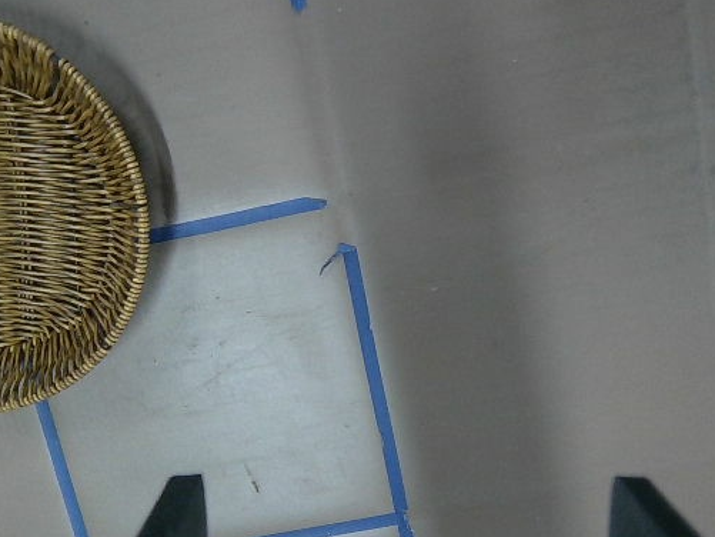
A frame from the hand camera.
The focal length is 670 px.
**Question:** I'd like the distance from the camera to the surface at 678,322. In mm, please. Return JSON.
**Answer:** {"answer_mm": 461}

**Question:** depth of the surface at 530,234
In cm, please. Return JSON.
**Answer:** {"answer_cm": 44.8}

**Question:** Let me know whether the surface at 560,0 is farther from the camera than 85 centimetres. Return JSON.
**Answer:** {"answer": false}

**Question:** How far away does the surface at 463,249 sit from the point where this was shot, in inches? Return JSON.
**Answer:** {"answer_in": 17.7}

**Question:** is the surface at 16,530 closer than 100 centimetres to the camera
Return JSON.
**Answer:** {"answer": true}

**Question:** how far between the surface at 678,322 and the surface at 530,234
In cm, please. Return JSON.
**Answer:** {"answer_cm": 12.2}

